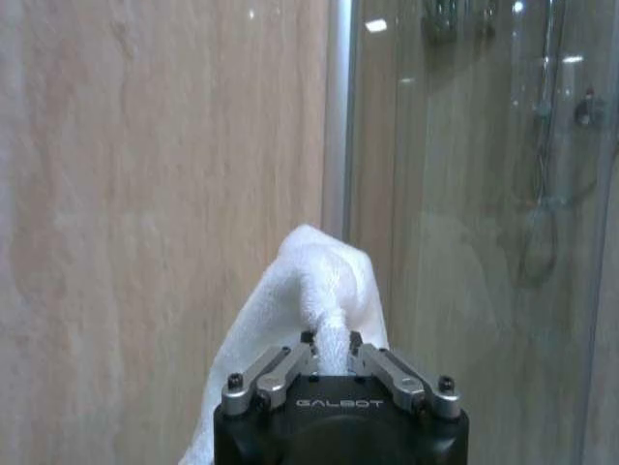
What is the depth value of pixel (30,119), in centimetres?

Maybe 21.2 cm.

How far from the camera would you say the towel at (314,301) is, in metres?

0.184 m or so.

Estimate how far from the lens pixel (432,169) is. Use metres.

Close to 0.486 m.

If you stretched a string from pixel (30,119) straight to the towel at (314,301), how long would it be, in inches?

Just about 8.3 in.

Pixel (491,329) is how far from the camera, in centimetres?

Estimated at 45.2 cm.

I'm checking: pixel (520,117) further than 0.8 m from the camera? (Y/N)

N

